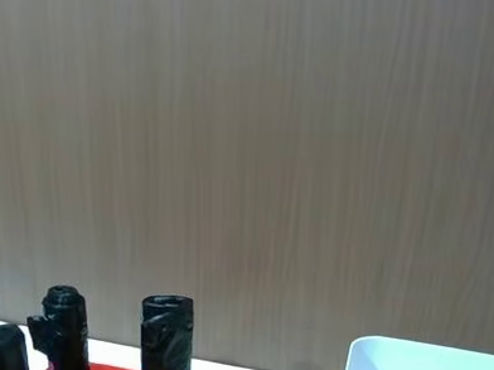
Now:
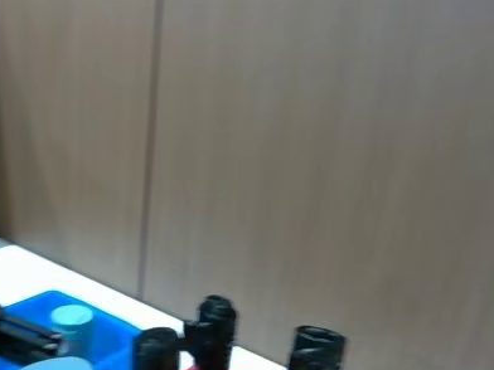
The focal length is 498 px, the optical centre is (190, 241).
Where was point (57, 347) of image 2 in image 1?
out of view
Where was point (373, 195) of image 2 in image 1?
[200, 165]
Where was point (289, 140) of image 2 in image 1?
[113, 124]
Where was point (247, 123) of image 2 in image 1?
[69, 114]
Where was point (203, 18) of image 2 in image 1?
[4, 11]
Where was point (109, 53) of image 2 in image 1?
out of view
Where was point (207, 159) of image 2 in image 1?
[35, 156]
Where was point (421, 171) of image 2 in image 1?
[237, 135]
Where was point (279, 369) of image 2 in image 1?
hidden
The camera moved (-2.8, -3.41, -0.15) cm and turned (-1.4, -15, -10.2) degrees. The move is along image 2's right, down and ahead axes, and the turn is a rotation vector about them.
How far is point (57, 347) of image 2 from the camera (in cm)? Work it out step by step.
Same point in image 1: out of view, so can't triangulate
Depth ~ 26.1 cm
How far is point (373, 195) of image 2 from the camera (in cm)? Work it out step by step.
Same point in image 1: (200, 165)
Lens distortion: small
Without the rotation = (200, 165) rotated by (1.4, 15, 10.2) degrees = (349, 164)
Parallax in y = 164 - 195 = -31 px
Pixels from centre = 164 - 241 = -77 px
Depth = (focal length * move down - pixels from centre * move ahead) / parallax = (498 * (-3.41) - (-77) * (-0.15)) / (-31) = (-1698.18 - 11.55) / (-31) = -1709.73 / (-31) = 55.2 cm
